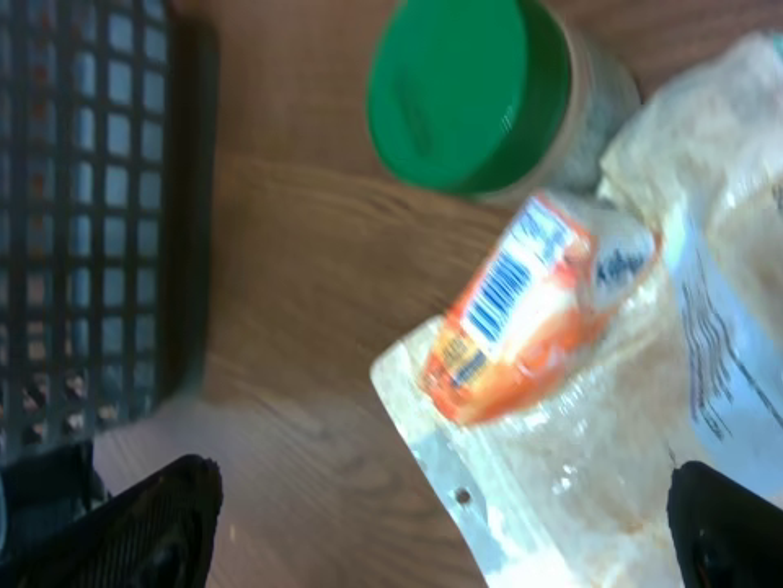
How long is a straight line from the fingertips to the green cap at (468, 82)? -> Around 11.0 centimetres to the green cap at (468, 82).
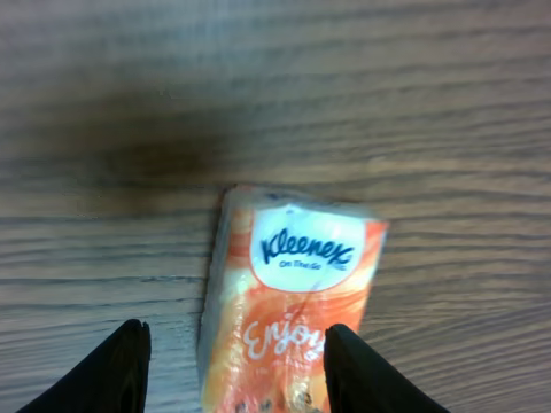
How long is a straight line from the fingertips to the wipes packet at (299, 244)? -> Around 3.3 centimetres to the wipes packet at (299, 244).
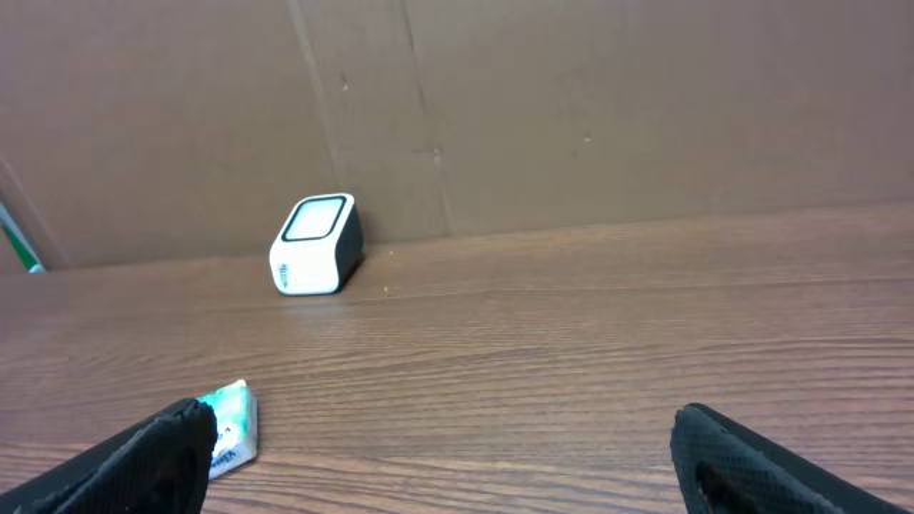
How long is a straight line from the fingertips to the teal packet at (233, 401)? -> Around 32.6 centimetres to the teal packet at (233, 401).
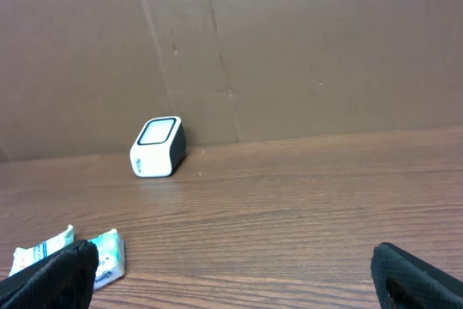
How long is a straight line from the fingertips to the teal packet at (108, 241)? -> Around 32.6 centimetres to the teal packet at (108, 241).
